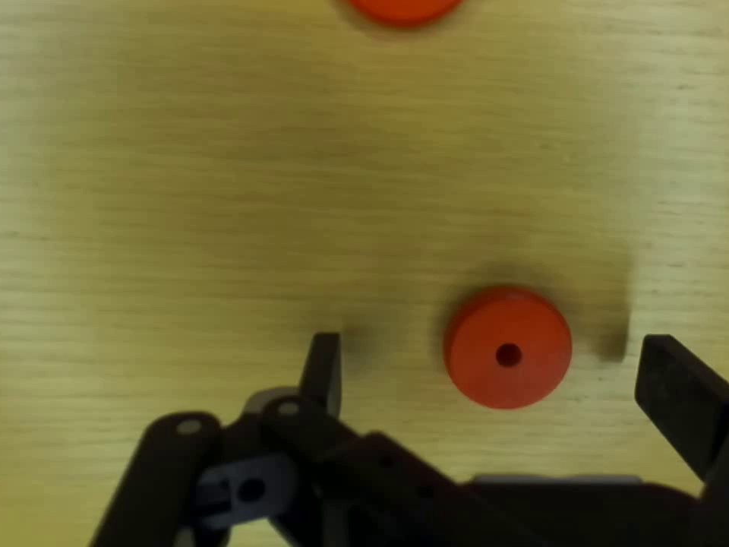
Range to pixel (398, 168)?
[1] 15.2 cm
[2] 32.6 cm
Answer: 1
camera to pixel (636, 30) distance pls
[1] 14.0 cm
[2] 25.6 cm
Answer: 1
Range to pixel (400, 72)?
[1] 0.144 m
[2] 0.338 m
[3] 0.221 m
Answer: 1
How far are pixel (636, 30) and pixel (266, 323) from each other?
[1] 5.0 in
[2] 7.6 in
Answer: 1
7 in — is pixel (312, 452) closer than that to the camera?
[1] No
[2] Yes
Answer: 2
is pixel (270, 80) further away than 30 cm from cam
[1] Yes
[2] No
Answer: 2
